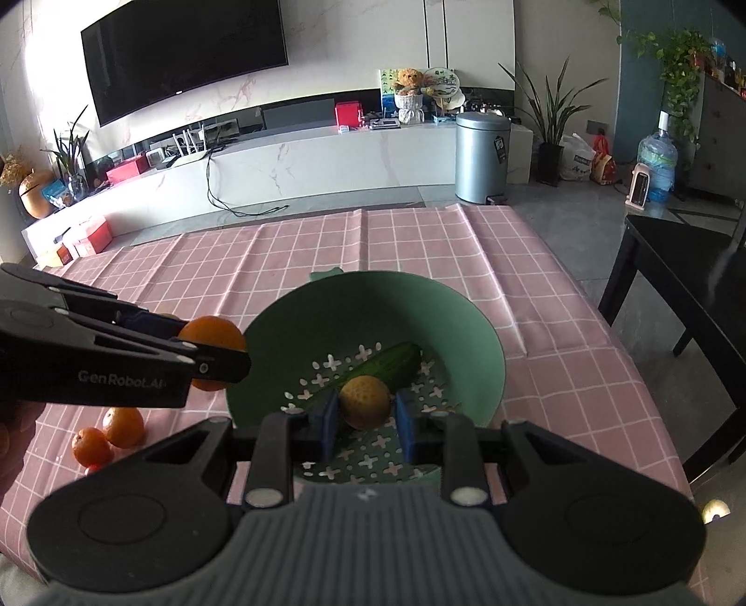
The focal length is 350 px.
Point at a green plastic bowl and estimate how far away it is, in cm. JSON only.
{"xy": [325, 327], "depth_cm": 32.3}
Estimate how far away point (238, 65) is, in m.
1.33
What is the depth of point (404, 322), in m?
0.32
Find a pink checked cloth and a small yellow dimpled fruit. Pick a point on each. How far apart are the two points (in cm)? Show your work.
Pink checked cloth: at (571, 382), depth ≈ 29.1 cm
Small yellow dimpled fruit: at (363, 396), depth ≈ 14.2 cm
Difference across the image ≈ 19.9 cm
Depth difference = 29.1 - 14.2 = 14.9 cm
Total distance = sqrt(difference across the image^2 + depth difference^2) = sqrt(19.9^2 + 14.9^2) = 24.9 cm
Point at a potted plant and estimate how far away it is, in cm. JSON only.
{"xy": [553, 114], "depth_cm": 144.8}
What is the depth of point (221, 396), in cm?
32.0
